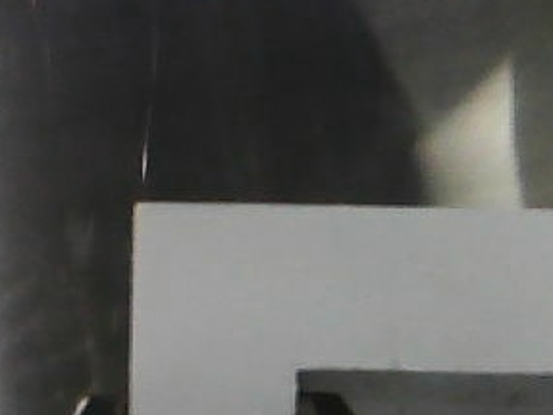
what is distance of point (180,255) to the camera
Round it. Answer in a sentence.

Seen from the camera, point (180,255) lies at a depth of 0.12 metres.

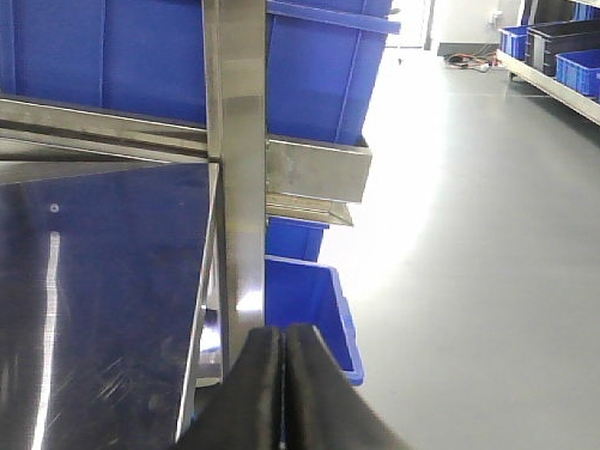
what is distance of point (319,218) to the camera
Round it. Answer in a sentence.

Seen from the camera, point (319,218) lies at a depth of 0.78 metres.

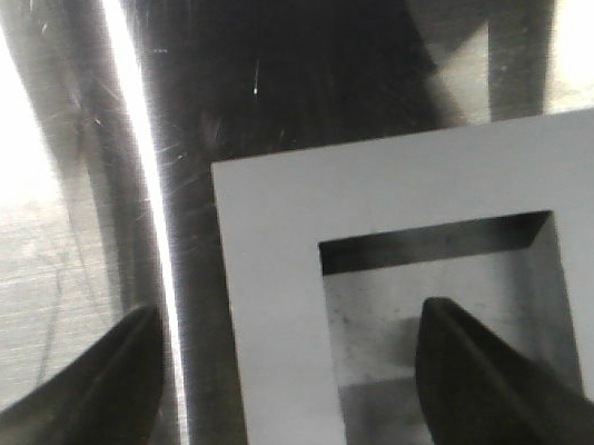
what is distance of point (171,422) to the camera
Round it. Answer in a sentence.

Seen from the camera, point (171,422) lies at a depth of 0.19 metres.

